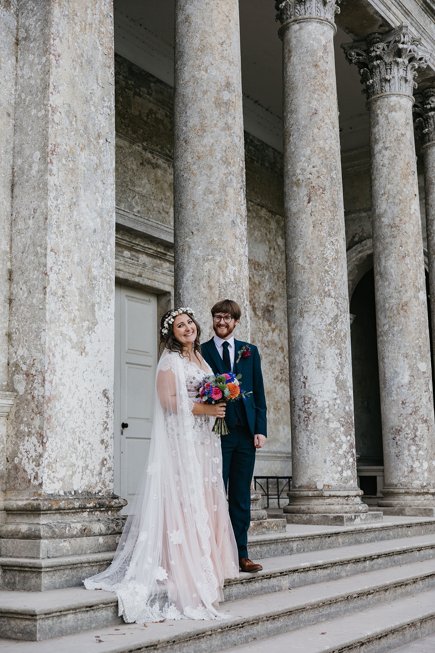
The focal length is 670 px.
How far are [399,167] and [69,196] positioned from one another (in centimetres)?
596

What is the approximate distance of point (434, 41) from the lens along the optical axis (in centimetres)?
1019

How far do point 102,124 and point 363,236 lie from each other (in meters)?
9.90

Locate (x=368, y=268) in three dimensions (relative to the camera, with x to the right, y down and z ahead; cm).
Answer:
(319, -122, 1425)

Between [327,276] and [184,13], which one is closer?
[184,13]

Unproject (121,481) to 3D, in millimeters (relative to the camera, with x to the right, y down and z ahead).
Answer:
(-1247, 2015, 8797)

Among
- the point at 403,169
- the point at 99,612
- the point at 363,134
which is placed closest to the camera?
the point at 99,612

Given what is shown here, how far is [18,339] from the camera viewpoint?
4.13m

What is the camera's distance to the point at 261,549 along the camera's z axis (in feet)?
16.3

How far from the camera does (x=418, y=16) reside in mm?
9648

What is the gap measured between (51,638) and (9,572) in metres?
0.69

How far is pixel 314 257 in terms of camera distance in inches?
273

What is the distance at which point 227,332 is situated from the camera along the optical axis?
14.6 ft

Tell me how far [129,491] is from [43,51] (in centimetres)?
609

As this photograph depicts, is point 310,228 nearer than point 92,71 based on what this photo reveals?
No

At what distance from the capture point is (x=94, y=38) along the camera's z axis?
4594 millimetres

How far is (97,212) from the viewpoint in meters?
4.43

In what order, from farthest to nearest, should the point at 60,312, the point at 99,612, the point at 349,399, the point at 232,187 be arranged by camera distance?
1. the point at 349,399
2. the point at 232,187
3. the point at 60,312
4. the point at 99,612

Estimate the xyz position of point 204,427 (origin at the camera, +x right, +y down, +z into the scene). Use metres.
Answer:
(-0.08, 0.62, 4.17)

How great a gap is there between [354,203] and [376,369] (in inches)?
176

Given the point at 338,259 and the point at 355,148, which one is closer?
the point at 338,259

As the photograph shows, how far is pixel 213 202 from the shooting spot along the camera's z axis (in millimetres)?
5328

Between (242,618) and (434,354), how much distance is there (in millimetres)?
9109
